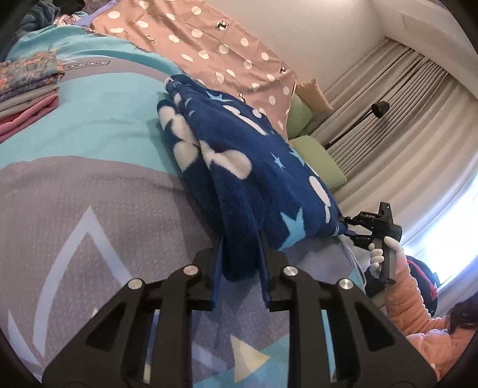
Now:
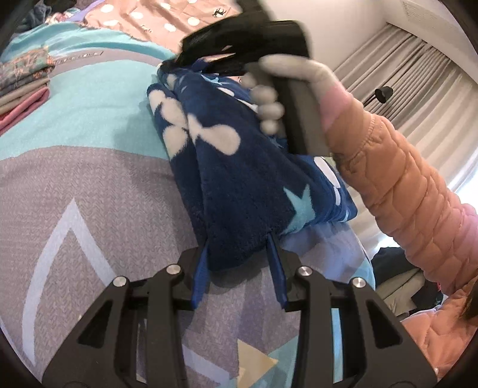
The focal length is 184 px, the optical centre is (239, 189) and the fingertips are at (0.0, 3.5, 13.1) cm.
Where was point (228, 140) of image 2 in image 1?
[240, 166]
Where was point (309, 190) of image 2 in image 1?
[302, 212]
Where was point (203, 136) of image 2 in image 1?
[217, 162]
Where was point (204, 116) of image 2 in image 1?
[215, 142]
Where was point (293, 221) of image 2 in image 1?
[287, 240]
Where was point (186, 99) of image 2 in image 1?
[196, 124]
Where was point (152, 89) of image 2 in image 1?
[162, 105]
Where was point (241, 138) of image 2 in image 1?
[252, 164]
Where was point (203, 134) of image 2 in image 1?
[216, 160]
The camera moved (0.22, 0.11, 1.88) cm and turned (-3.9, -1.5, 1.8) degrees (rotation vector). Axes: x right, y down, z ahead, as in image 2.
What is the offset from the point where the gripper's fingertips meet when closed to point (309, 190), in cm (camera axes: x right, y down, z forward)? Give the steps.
In image 1: (302, 212)
Lens distortion: small
Corrected for the turn = (302, 212) rotated by (3.9, 1.5, -1.8) degrees = (308, 197)
Disparity in y = 197 - 190 = 7 px, too small to triangulate
Estimated depth ≈ 15.0 cm
Right of the camera ≈ 6.1 cm
Down from the camera ≈ 0.1 cm
From the fingertips = (right, down, depth) - fingertips = (6.1, 0.1, 15.0) - (0.0, 3.5, 13.1) = (6.1, -3.4, 1.9) cm
Between the fingers? no
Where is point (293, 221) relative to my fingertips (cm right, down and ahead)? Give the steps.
In image 1: (287, 240)
Lens distortion: small
Corrected for the turn = (287, 240) rotated by (3.9, 1.5, -1.8) degrees = (293, 225)
Disparity in y = 225 - 221 = 4 px, too small to triangulate
Estimated depth ≈ 13.6 cm
Right of the camera ≈ 4.2 cm
Down from the camera ≈ 2.4 cm
From the fingertips = (right, down, depth) - fingertips = (4.2, 2.4, 13.6) - (0.0, 3.5, 13.1) = (4.2, -1.1, 0.5) cm
Between the fingers? maybe
